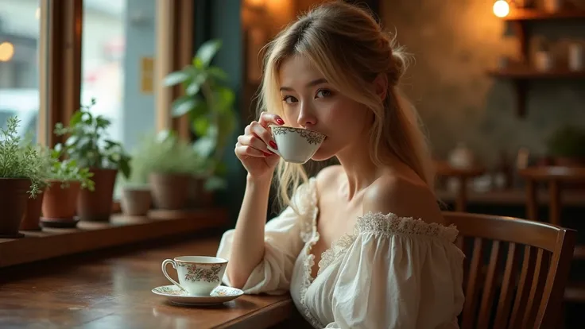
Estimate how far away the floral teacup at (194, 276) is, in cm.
154.5
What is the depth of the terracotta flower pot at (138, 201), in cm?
261.5
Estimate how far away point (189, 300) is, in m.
1.551
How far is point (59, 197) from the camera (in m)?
2.074
